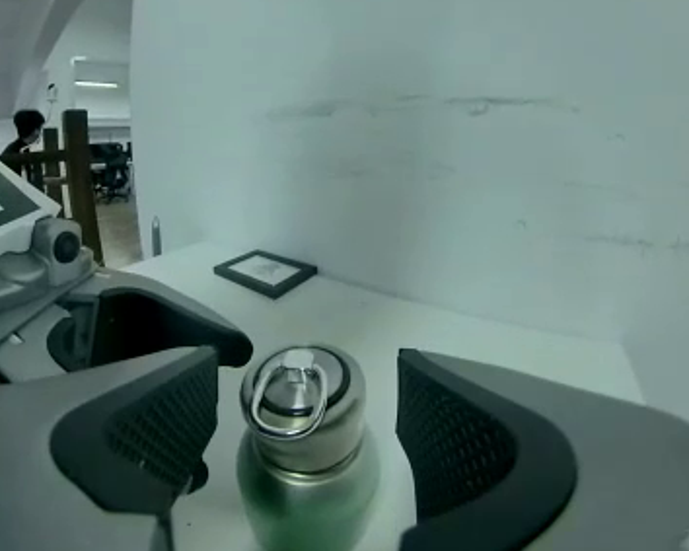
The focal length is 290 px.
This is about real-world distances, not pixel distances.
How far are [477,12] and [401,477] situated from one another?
0.481m

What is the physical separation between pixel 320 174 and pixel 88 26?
454.2 cm

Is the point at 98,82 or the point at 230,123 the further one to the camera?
the point at 98,82

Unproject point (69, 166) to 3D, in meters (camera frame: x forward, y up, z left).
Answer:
(1.287, 0.604, 1.727)

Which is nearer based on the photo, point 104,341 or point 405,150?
point 104,341

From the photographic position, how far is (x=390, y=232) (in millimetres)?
426

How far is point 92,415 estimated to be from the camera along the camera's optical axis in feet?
0.159

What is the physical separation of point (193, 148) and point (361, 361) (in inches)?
22.88

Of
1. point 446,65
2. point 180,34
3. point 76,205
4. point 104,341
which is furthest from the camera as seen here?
point 76,205

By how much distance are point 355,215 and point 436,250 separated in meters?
0.131

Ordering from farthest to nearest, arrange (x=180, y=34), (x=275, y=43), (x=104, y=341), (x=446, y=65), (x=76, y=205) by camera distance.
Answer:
1. (x=76, y=205)
2. (x=180, y=34)
3. (x=275, y=43)
4. (x=446, y=65)
5. (x=104, y=341)

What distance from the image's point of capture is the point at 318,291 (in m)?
0.463

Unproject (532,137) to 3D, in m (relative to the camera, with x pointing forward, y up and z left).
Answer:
(0.293, 0.149, -0.225)

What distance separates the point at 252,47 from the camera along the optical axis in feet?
1.354

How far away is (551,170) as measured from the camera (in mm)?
297

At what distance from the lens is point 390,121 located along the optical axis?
1.192 ft

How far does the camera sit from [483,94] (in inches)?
11.75

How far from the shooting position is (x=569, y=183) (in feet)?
0.964

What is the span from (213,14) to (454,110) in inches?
21.25

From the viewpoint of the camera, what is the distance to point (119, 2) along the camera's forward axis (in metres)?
2.029

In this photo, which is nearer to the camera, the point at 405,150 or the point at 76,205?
the point at 405,150

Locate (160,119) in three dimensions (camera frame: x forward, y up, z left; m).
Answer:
(0.610, 0.398, 0.487)

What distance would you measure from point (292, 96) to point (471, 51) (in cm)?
28.1
